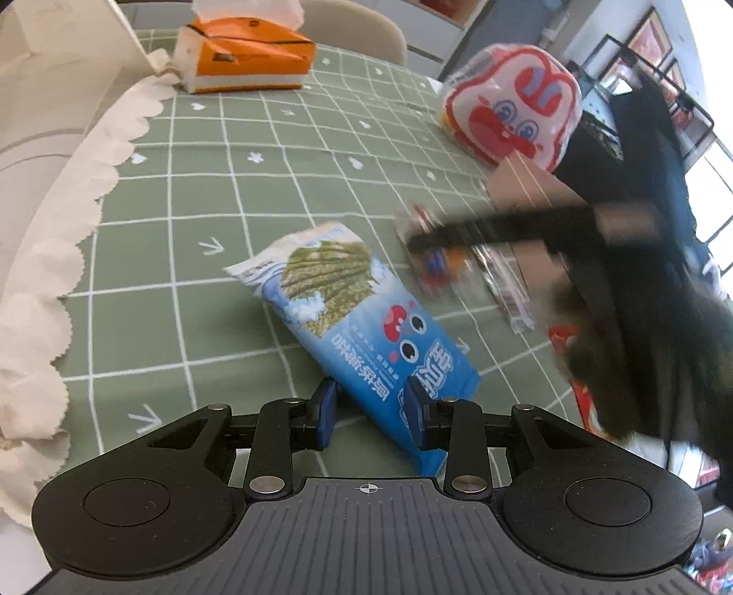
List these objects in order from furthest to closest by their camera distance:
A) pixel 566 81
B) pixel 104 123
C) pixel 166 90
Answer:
pixel 566 81
pixel 166 90
pixel 104 123

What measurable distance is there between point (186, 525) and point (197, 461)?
0.81 inches

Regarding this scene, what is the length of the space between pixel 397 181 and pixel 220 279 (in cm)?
21.1

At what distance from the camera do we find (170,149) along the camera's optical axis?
222 millimetres

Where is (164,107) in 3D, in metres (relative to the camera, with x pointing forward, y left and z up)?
(0.249, 0.196, 0.188)

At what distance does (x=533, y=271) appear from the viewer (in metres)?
0.315

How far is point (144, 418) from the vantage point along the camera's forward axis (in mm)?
123

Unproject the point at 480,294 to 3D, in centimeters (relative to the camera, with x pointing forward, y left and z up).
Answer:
(27.6, -9.5, 0.7)

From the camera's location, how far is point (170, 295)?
0.162 metres

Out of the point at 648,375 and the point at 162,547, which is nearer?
the point at 162,547

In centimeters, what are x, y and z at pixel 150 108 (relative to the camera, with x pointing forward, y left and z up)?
(23.8, 20.5, 18.4)

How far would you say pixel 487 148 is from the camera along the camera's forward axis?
1.505 ft

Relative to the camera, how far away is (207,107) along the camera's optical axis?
10.77 inches

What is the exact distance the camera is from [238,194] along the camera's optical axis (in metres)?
0.225

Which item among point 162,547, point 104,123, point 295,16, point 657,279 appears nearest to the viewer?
point 162,547

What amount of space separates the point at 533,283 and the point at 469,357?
0.138 meters

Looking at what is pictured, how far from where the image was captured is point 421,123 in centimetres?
46.1

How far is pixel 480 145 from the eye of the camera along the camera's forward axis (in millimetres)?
457

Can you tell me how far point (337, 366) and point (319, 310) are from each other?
0.024m

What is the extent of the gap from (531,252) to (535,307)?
5.8 centimetres

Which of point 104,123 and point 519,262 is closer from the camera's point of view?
point 104,123

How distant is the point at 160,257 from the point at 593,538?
0.216m

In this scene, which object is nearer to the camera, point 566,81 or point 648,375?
point 648,375
